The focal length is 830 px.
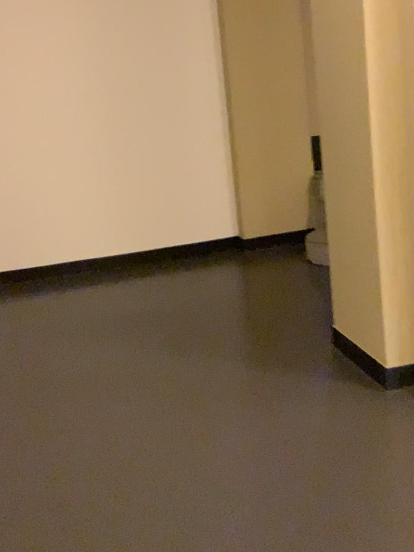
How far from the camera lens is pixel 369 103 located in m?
3.12

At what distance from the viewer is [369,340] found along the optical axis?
11.5 ft

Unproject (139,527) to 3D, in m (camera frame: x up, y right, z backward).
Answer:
(-0.76, -0.21, -2.62)

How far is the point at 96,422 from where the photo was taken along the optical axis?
3.35 metres

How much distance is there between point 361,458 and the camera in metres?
2.90

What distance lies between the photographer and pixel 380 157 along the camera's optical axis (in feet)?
10.3

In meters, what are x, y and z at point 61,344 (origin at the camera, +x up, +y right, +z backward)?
(-0.34, -0.73, -4.24)

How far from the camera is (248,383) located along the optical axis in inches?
141

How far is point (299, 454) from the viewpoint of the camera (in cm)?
297

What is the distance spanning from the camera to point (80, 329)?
444 centimetres

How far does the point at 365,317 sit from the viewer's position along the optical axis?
3487 millimetres
